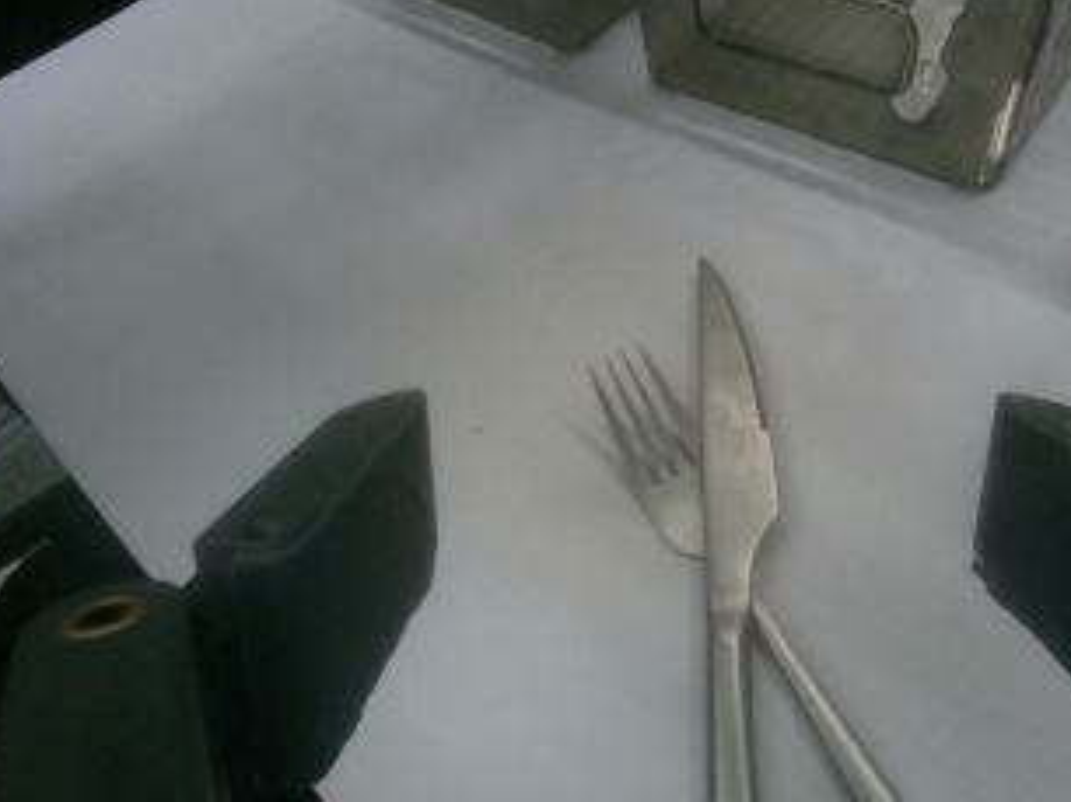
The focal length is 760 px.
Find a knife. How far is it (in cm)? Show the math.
Position in the image: (736, 467)
Endpoints: (707, 531), (763, 529)
Size in the image = sqrt((763 - 707)^2 + (531 - 529)^2) = 56 px
Physical size ≈ 1.5 cm
Distance = focal length * physical size / size in the image = 760 * 1.5 / 56 = 20.4 cm
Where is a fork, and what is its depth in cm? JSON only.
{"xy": [656, 436], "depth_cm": 23.2}
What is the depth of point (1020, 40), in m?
0.213
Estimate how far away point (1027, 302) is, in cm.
23.8
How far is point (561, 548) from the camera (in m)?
0.217
